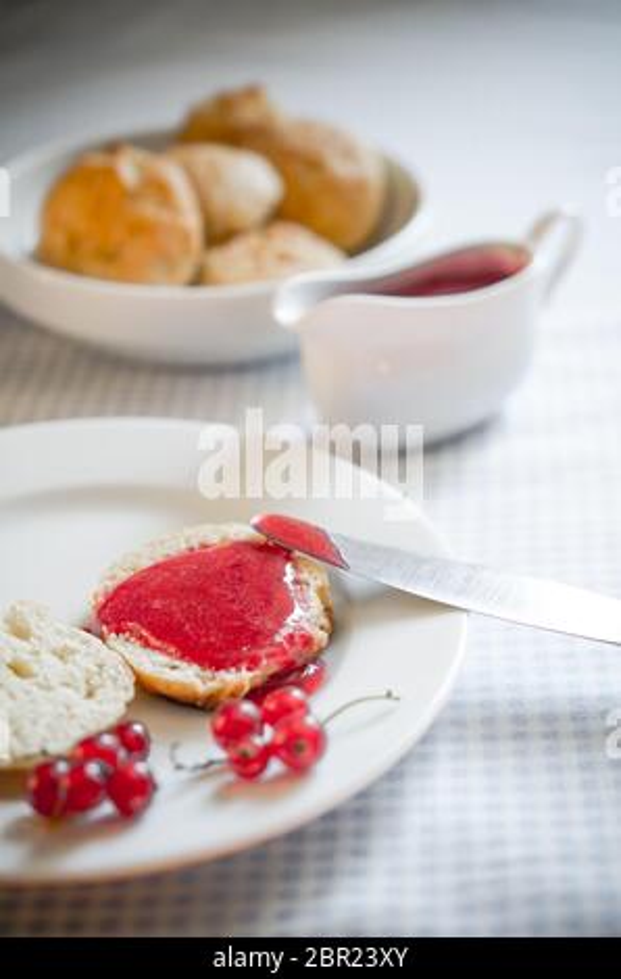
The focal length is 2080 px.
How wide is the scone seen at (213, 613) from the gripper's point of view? 7 cm.
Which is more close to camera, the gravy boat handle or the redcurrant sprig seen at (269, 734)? The redcurrant sprig.
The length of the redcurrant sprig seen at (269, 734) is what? 7 cm.
